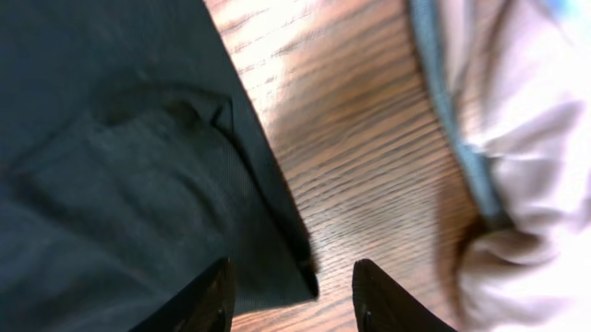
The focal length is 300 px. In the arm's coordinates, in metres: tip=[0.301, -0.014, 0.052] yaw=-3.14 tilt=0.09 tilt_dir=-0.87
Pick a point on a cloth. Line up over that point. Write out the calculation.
Cloth: pixel (144, 194)
Where the gripper would land: (300, 191)
Gap right in the image ≈ -0.083 m
Gap up in the image ≈ -0.006 m
Image right, in the arm's axes = (cos(yaw), sin(yaw)) = (cos(-3.14), sin(-3.14)) = (-1.000, -0.002)
Image up, in the arm's axes = (-sin(yaw), cos(yaw)) = (0.002, -1.000)
Move = gap right × image right + gap up × image up = -0.083 × (-1.000, -0.002) + (-0.006) × (0.002, -1.000) = (0.083, 0.006) m
New position = tip + move = (0.301, -0.014) + (0.083, 0.006) = (0.384, -0.008) m
Distance to move = √(0.083² + 0.006²) = 0.083 m
Already lined up (within 0.02 m)? 0.083 ≥ 0.02, so no
